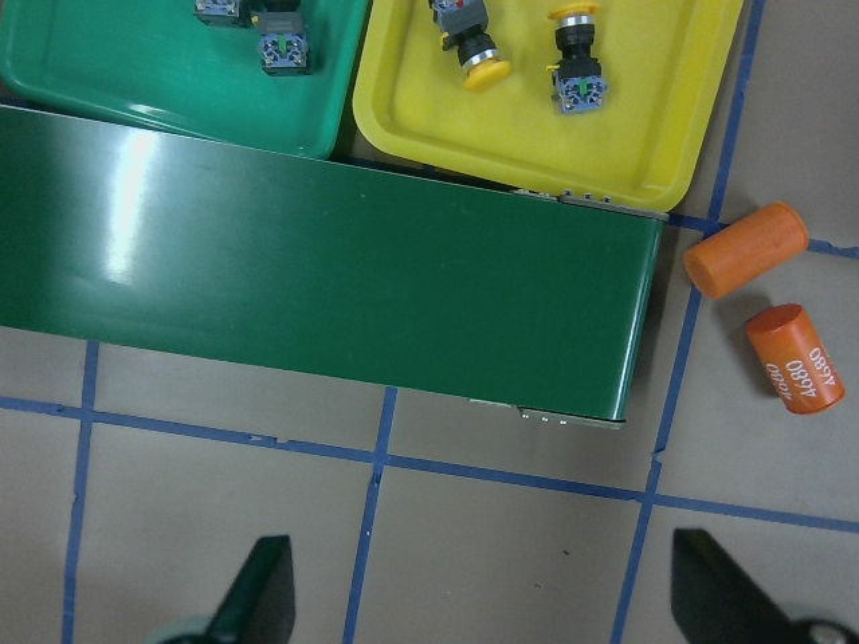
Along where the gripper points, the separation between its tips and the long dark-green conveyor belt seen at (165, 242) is 28.0 cm.
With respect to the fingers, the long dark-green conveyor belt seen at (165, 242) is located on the left.
